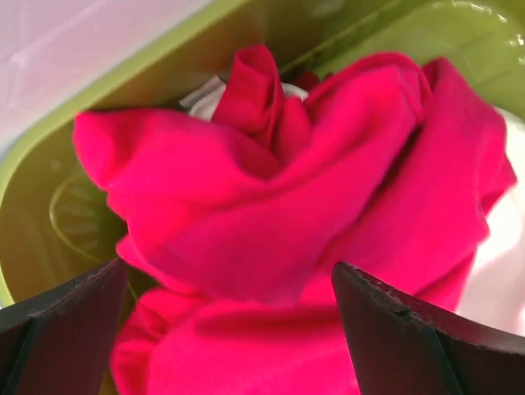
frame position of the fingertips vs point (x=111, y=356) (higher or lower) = higher
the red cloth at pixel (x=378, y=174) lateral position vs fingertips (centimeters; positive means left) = -7
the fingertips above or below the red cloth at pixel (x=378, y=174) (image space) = below
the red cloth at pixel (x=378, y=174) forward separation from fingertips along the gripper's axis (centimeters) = 4
